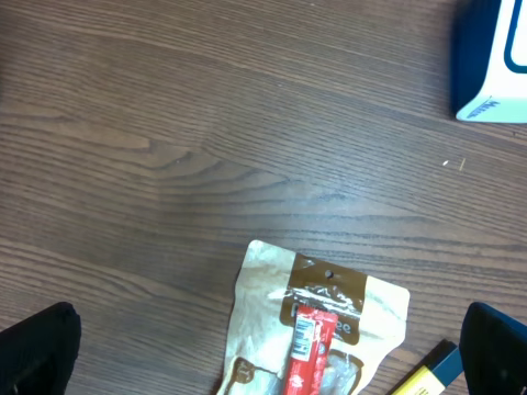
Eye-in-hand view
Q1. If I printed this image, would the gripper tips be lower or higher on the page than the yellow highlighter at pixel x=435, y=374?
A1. higher

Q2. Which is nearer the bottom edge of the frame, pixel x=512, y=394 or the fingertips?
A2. pixel x=512, y=394

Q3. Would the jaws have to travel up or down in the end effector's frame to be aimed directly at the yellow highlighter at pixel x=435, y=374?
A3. down

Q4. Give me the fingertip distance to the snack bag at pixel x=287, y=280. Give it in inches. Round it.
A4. 9 inches

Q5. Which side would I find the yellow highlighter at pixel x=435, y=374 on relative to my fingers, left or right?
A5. right

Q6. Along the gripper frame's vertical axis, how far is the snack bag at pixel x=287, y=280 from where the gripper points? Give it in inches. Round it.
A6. down: 5 inches

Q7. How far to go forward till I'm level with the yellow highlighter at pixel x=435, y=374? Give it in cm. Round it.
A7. 14 centimetres

